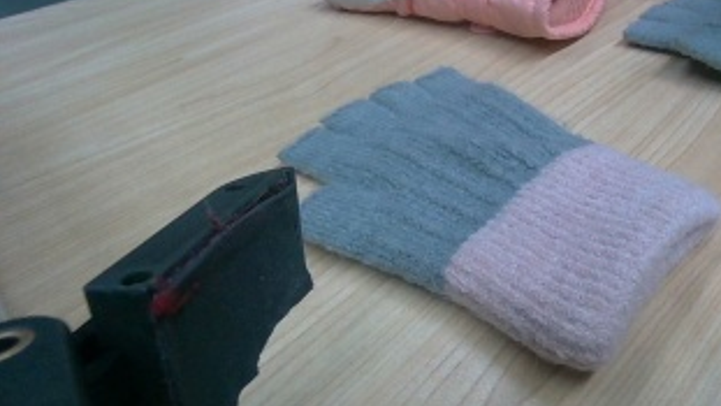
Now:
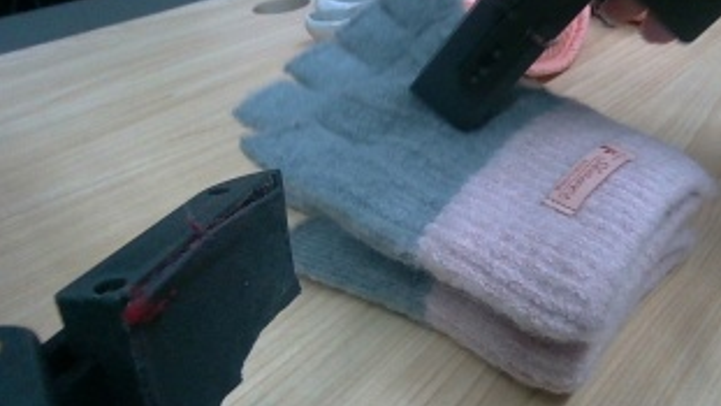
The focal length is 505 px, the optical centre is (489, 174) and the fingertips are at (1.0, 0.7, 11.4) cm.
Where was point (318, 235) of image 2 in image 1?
[334, 205]
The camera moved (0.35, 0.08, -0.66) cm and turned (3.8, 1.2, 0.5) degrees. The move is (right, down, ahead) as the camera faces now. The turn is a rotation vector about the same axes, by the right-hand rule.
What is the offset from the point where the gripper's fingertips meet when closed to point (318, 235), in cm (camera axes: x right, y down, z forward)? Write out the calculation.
Match in image 1: (334, 205)
Lens distortion: small
Corrected for the turn = (334, 205) rotated by (-3.8, -1.2, -0.5) degrees = (322, 241)
Shift in y = 241 − 235 = 6 px, too small to triangulate
Estimated depth ≈ 17.7 cm
Right of the camera = (x − centre x) × depth ÷ focal length = (318 − 489) × 17.7 ÷ 505 = -6.0 cm
Down from the camera = (y − centre y) × depth ÷ focal length = (235 − 174) × 17.7 ÷ 505 = 2.1 cm
Offset = (right, down, depth) − fingertips = (-6.0, 2.1, 17.7) − (1.0, 0.7, 11.4) = (-7.0, 1.4, 6.3) cm
Between the fingers? no
